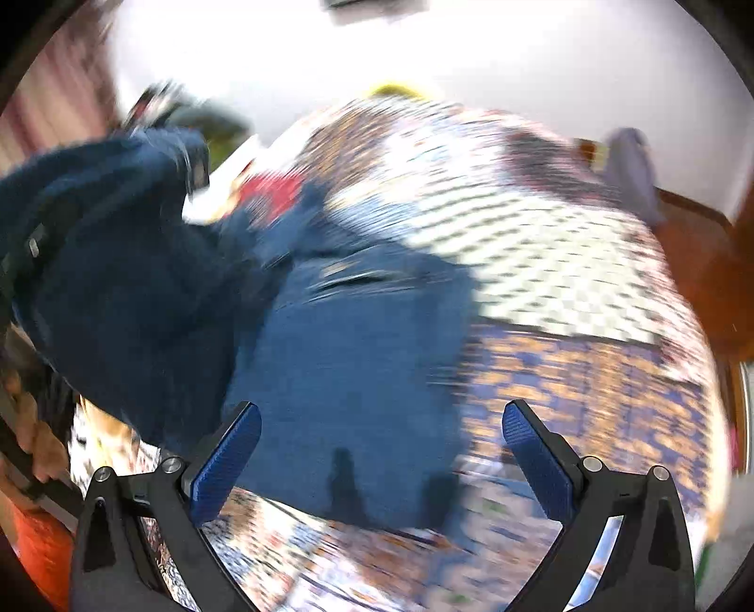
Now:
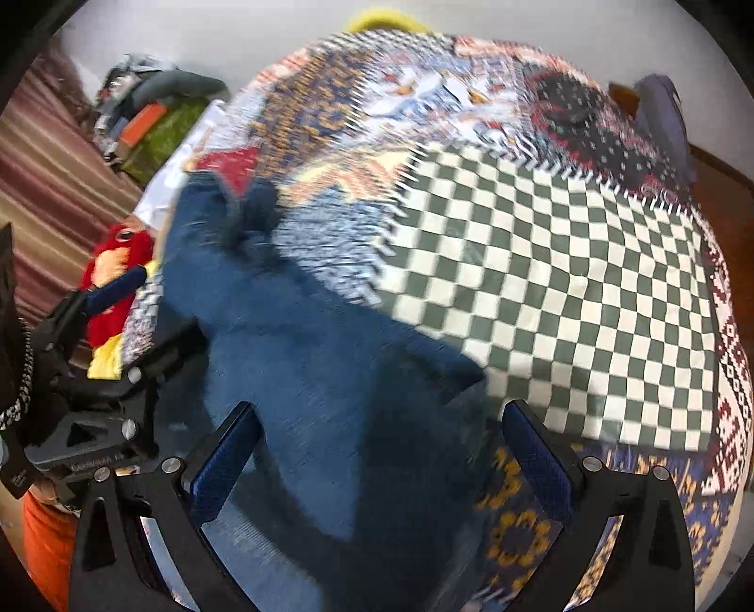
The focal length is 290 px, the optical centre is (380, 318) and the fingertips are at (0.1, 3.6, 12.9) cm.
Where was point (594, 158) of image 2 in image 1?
[548, 184]
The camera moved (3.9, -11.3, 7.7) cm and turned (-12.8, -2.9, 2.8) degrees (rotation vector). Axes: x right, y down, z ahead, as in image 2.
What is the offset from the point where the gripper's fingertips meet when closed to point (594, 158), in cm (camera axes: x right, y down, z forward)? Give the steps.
Same point in image 1: (548, 184)
Lens distortion: large, but it has little effect on this depth
Corrected for the turn = (548, 184) rotated by (12.8, 2.9, -2.8) degrees = (586, 77)
Shift in y = 77 - 158 = -81 px
Pixels from centre = 77 - 318 = -241 px
Depth = (focal length * move down - pixels from centre * move ahead) / shift = (290 * (-11.3) - (-241) * 7.7) / (-81) = (-3277 - (-1855.7)) / (-81) = -1421.3 / (-81) = 17.5 cm
Right of the camera ≈ 19.0 cm
Down from the camera ≈ -14.2 cm
From the fingertips = (right, down, depth) - fingertips = (19.0, -14.2, 17.5) - (0.1, 3.6, 12.9) = (18.9, -17.8, 4.6) cm
Would closing now pinch that exact spot? no
